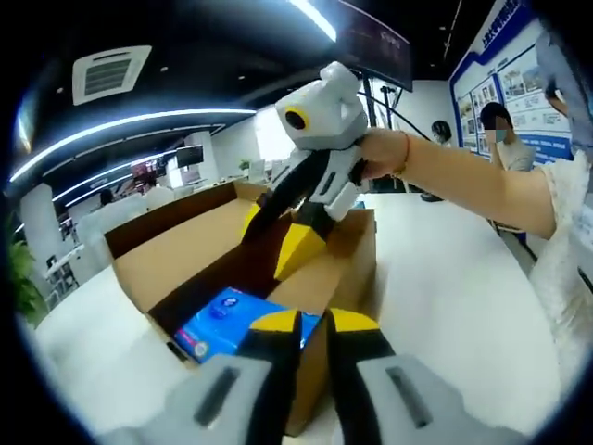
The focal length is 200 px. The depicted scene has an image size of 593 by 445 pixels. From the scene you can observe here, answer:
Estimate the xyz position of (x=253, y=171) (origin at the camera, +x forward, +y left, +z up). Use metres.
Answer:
(3.212, 0.985, 0.939)

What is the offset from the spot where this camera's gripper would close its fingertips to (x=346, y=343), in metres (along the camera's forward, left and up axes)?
(-0.052, -0.018, -0.001)

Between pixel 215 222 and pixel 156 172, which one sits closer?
pixel 215 222

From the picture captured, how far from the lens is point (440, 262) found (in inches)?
10.55

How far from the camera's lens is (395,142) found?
0.184 m

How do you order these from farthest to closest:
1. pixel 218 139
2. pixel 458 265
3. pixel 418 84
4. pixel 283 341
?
pixel 218 139, pixel 418 84, pixel 458 265, pixel 283 341

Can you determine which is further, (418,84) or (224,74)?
(418,84)

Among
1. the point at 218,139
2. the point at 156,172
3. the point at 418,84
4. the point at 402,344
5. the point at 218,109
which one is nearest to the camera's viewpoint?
the point at 402,344

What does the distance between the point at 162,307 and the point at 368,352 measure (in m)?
0.191

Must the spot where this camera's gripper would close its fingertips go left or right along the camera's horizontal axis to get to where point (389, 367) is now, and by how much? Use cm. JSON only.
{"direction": "right", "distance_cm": 3.0}

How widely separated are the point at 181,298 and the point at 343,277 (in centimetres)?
16.8

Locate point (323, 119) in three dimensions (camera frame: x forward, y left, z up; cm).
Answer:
(14.6, -1.2, 8.9)

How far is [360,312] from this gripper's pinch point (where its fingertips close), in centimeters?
12.9

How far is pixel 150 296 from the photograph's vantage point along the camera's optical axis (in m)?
0.141

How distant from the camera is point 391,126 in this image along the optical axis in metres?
1.406

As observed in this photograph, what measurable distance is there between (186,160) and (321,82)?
364.6 cm

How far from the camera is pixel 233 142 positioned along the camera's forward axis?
5.264 m

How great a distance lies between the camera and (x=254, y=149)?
5071 mm

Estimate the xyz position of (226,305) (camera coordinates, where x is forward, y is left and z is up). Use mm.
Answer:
(178, 87, -84)

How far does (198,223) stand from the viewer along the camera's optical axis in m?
0.295

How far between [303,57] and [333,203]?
12.178 ft

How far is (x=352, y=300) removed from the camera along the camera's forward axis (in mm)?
187

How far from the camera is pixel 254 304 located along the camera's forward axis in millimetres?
179

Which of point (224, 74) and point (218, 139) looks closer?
point (224, 74)

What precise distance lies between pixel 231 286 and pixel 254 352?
19.0 cm

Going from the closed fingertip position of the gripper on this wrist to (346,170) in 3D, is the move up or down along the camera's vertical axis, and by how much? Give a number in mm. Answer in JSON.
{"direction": "up", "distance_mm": 97}

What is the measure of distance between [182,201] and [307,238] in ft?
0.922
